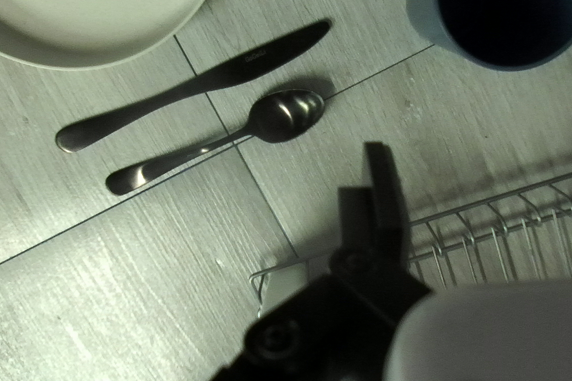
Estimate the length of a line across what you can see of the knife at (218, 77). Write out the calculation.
Actual size ≈ 23.8 cm
Edges: (57, 145), (325, 33)
Apparent size = √((325 − 57)² + (145 − 33)²) = 290 px
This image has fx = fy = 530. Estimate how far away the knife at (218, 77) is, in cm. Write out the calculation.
Distance from the camera = focal length × actual size / apparent size = 530 × 23.8 / 290 = 43.5 cm
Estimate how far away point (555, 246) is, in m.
0.46
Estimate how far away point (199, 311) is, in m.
0.47
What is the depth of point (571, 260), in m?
0.47
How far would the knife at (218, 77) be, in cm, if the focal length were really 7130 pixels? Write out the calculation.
Distance from the camera = focal length × actual size / apparent size = 7130 × 23.8 / 290 = 585.2 cm
